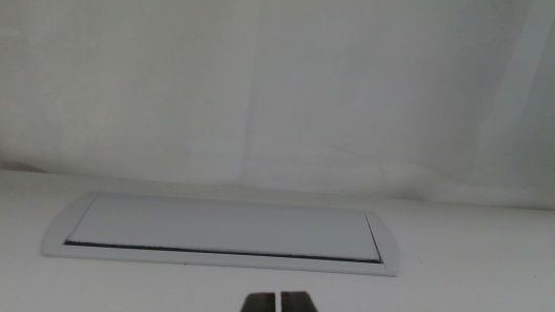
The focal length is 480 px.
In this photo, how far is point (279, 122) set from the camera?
549 millimetres

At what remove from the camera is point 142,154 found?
0.568 meters

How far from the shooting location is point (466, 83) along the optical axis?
0.534 metres

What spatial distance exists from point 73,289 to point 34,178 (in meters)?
0.221

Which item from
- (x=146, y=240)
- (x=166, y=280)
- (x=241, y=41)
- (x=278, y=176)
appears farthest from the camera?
(x=278, y=176)

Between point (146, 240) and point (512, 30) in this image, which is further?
point (512, 30)

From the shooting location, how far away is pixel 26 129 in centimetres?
55.5

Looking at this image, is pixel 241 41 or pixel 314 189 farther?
pixel 314 189

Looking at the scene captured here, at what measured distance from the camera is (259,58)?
20.14 inches

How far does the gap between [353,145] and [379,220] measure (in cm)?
9.4

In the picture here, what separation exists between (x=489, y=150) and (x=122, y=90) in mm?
435

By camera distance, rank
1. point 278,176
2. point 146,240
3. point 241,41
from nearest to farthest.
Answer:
point 146,240 < point 241,41 < point 278,176

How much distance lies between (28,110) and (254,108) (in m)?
0.251

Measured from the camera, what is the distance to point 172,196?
1.808 feet

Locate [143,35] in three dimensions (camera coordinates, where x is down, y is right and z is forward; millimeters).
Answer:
(-126, -139, 502)

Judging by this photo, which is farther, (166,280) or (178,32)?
(178,32)

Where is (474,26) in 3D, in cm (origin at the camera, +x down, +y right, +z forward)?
(-13.8, 21.1, 50.4)

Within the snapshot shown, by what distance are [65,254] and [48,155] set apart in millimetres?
187

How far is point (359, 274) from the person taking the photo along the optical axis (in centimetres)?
44.0

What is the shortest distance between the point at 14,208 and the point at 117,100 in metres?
0.150

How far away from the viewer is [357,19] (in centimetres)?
49.6

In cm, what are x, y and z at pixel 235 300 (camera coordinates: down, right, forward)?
(11.8, -3.4, 39.2)

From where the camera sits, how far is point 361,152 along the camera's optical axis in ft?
1.872
